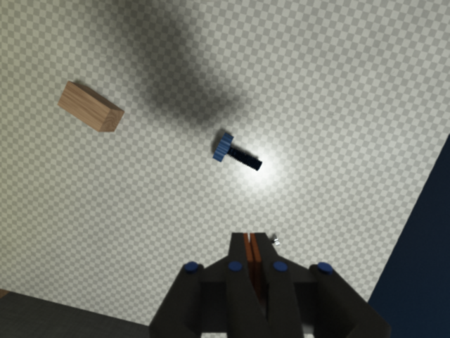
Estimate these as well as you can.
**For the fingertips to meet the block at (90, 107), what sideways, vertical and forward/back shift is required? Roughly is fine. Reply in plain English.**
It's 23 cm left, 10 cm up and 22 cm forward.

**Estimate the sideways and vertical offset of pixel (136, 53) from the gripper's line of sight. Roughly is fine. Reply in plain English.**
Adjust 16 cm left and 19 cm up.

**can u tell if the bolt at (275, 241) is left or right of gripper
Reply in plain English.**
Right, I think.

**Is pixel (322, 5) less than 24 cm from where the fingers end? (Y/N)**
N

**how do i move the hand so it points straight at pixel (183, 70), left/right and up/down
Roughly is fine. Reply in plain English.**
Needs 9 cm left and 16 cm up to point at pixel (183, 70).

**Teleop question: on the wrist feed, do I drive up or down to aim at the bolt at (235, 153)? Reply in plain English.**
Shift up.

